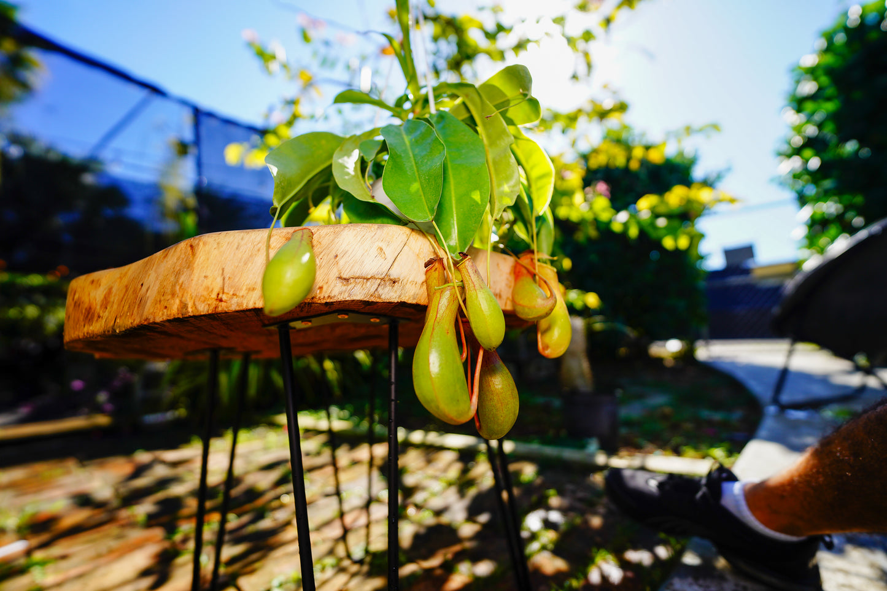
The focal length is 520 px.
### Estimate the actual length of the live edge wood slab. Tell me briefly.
41.1 cm end to end.

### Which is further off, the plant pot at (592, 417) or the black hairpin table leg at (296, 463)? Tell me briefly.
Probably the plant pot.

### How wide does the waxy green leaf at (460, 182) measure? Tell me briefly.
About 4.3 cm.

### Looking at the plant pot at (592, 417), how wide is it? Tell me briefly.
The plant pot at (592, 417): about 21.8 cm.

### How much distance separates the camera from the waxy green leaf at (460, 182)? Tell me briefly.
50.0 cm, roughly.

